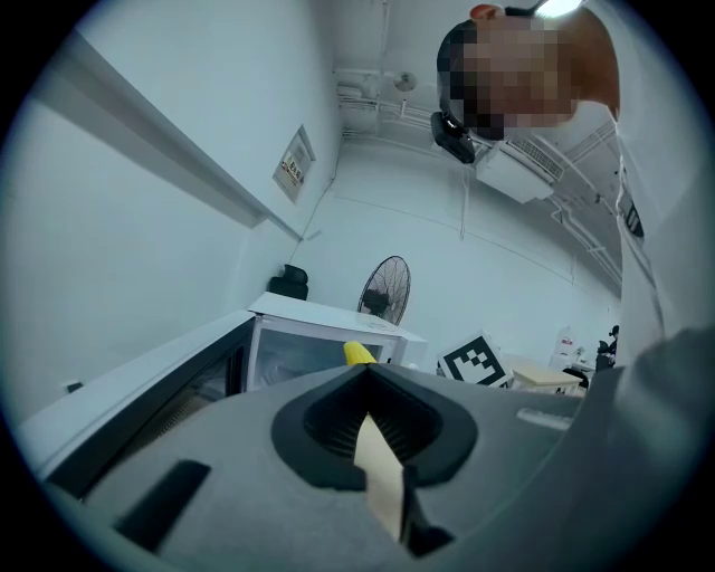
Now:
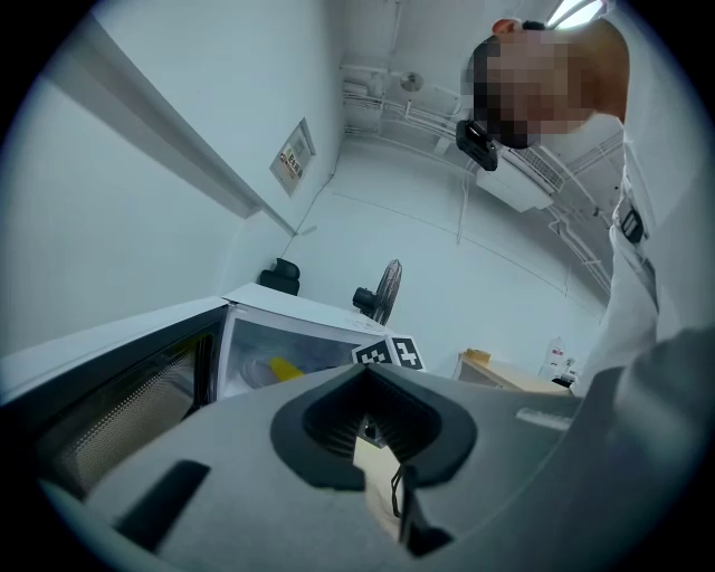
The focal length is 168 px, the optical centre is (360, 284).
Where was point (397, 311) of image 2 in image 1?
[409, 310]
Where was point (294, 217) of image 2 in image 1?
[299, 223]
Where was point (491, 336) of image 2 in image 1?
[499, 329]
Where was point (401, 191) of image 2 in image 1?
[402, 190]
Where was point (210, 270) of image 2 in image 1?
[221, 281]
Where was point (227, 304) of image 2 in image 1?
[254, 316]
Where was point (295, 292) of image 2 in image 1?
[305, 296]
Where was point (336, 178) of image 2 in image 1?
[337, 181]
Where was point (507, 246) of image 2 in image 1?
[511, 238]
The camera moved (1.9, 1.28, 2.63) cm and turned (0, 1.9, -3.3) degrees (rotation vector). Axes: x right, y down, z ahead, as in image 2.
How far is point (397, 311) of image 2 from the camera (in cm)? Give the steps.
Match in image 1: (409, 310)
Lens distortion: small
Corrected for the turn = (409, 310) rotated by (0, -1.9, 3.3) degrees = (401, 312)
Shift in x = 401 - 397 = 4 px, too small to triangulate
Estimated depth ~ 179.2 cm
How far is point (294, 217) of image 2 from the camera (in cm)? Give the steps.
Match in image 1: (299, 223)
Lens distortion: small
Corrected for the turn = (299, 223) rotated by (0, -1.9, 3.3) degrees = (296, 219)
Shift in x = 296 - 294 = 2 px, too small to triangulate
Estimated depth ~ 153.0 cm
